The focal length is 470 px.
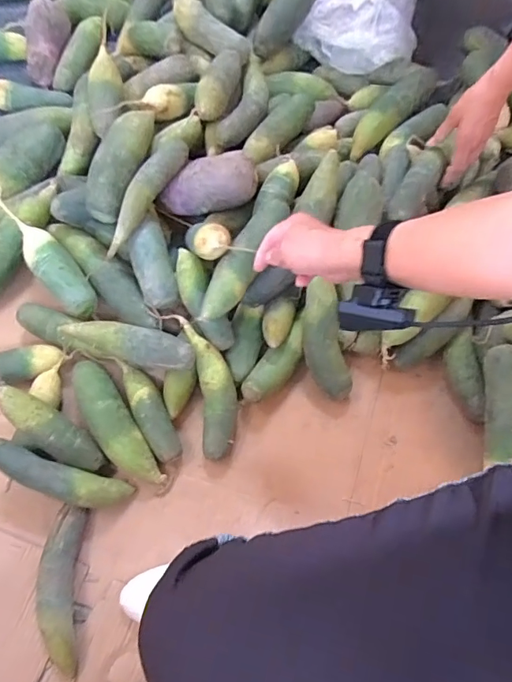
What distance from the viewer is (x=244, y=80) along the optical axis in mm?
964

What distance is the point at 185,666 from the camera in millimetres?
255

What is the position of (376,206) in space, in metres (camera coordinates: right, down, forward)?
(0.185, -0.198, 0.793)

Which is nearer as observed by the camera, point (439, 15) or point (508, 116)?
point (508, 116)

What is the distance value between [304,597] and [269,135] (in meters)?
0.821

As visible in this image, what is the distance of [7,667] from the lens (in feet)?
1.910

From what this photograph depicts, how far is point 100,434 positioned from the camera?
27.10 inches

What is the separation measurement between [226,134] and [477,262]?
2.056 ft

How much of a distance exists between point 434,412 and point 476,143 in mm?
432

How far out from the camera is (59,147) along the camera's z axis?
965 millimetres

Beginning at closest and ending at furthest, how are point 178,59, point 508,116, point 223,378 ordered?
point 223,378 < point 178,59 < point 508,116

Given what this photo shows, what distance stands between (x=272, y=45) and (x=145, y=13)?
30.7cm

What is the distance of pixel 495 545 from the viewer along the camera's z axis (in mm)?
291

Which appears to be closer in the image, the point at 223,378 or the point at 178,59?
the point at 223,378

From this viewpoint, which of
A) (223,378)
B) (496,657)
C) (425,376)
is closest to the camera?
(496,657)

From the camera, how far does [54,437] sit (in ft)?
2.139

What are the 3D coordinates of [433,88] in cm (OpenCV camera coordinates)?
(34.8, -48.1, 106.3)

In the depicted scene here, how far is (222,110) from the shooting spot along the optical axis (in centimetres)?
89.9

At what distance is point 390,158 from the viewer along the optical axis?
912 mm

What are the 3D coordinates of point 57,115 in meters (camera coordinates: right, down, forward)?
(-0.377, -0.411, 0.963)

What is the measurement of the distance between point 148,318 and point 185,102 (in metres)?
0.397

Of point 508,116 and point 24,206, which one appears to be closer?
point 24,206

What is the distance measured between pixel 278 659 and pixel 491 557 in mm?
150
